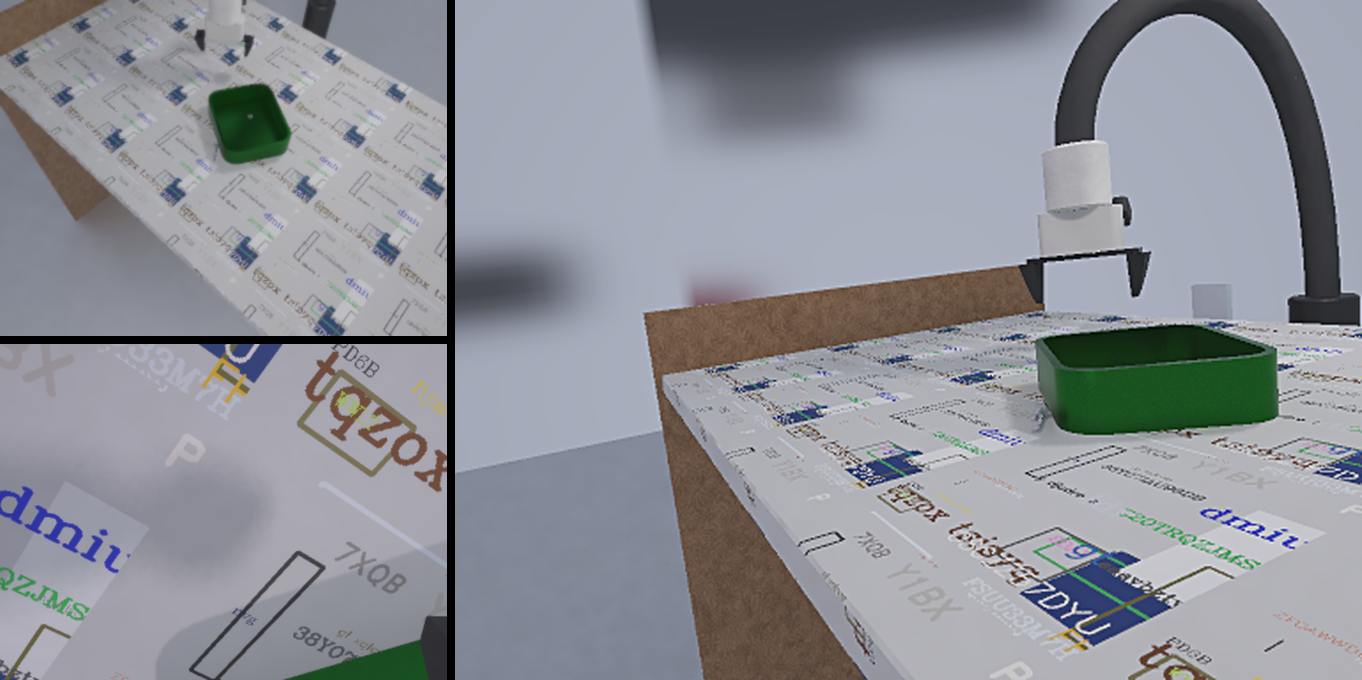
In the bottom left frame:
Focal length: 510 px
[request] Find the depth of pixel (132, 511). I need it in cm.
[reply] ~18.4 centimetres
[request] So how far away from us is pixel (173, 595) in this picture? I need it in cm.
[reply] ~20.3 centimetres
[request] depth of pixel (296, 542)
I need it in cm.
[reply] ~18.9 centimetres
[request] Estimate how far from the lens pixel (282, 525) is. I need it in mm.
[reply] ~185 millimetres
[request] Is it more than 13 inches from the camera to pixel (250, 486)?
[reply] no
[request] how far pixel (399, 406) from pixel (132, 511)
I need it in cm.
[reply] ~9.7 centimetres
